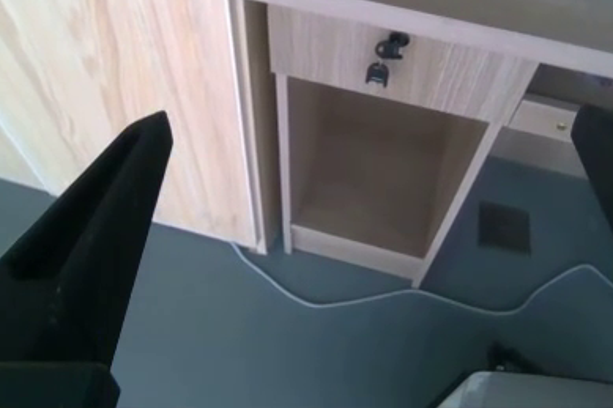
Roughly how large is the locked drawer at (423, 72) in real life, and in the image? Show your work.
Physical span ≈ 25.9 cm
Opposite edges: (270, 37), (507, 91)
Apparent span = √((507 − 270)² + (91 − 37)²) = 243 px
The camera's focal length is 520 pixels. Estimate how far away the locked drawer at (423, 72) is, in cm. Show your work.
Distance = focal length × physical span ÷ apparent span = 520 × 25.9 ÷ 243 = 55.4 cm
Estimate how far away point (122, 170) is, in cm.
10.8
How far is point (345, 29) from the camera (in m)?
0.527
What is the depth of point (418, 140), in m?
1.077
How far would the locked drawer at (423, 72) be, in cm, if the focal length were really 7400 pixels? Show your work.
Distance = focal length × physical span ÷ apparent span = 7400 × 25.9 ÷ 243 = 788.7 cm
